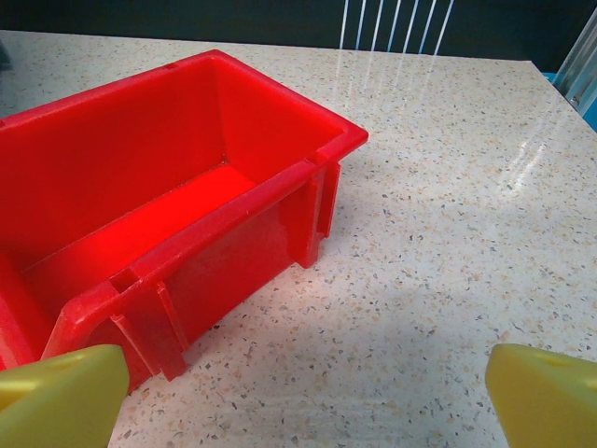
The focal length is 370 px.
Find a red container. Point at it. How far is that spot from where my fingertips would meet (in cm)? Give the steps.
Where the fingertips would meet: at (305, 363), depth: about 9.3 cm
Red container: at (164, 189), depth: about 24.3 cm
Ahead = object depth - fingertip depth = 24.3 - 9.3 = 15.0 cm
Right of the fingertips: about -9.2 cm
Down from the fingertips: about -6.0 cm
Distance = sqrt(ahead^2 + right^2 + down^2) = sqrt(15.0^2 + (-9.2)^2 + (-6.0)^2) = 18.6 cm
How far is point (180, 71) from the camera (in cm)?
20.6
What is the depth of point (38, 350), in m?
0.134
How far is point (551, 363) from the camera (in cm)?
7.7
